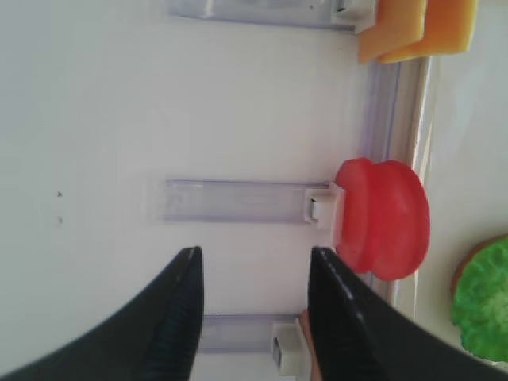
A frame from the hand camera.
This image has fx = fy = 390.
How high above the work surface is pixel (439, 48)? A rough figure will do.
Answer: 8cm
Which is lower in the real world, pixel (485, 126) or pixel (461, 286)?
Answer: Pixel (485, 126)
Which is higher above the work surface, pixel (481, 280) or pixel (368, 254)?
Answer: Pixel (368, 254)
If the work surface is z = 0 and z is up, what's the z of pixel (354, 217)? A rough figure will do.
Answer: 6cm
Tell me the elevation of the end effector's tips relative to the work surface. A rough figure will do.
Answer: 19cm
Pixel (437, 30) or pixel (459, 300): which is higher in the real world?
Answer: Pixel (437, 30)
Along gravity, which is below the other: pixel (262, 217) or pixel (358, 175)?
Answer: Pixel (262, 217)
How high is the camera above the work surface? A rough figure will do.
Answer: 30cm
